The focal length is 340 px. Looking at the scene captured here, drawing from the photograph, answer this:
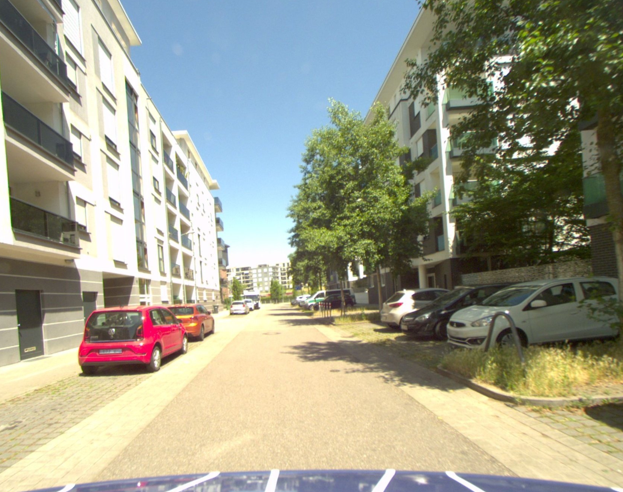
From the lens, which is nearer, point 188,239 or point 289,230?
point 188,239

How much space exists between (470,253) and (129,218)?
1871cm

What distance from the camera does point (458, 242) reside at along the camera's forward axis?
69.7ft

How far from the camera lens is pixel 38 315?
978 centimetres

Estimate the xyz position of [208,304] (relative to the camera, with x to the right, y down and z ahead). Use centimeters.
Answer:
(-1160, 648, 3654)

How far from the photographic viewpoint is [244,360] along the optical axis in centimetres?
867

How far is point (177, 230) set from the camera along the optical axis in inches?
1055

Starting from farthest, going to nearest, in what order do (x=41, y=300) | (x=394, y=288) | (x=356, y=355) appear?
1. (x=394, y=288)
2. (x=41, y=300)
3. (x=356, y=355)

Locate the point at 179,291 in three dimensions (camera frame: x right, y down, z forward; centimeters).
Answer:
(-1092, 373, 2671)

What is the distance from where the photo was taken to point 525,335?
7.12m

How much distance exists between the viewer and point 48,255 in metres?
9.81

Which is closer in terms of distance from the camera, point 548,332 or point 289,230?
point 548,332

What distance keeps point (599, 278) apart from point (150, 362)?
13.8 metres

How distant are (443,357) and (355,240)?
9.01 meters

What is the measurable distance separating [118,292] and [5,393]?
39.8 ft

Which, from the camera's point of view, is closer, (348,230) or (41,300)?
(41,300)

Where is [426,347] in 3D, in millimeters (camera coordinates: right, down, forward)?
(3249, 2922, 9870)

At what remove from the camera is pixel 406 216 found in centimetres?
1657

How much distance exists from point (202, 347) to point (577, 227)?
1507cm

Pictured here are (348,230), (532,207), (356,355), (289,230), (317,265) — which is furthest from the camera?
(289,230)

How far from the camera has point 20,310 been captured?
9.15m

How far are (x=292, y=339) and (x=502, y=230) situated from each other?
11.4 metres

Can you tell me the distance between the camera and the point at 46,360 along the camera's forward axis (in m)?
9.51
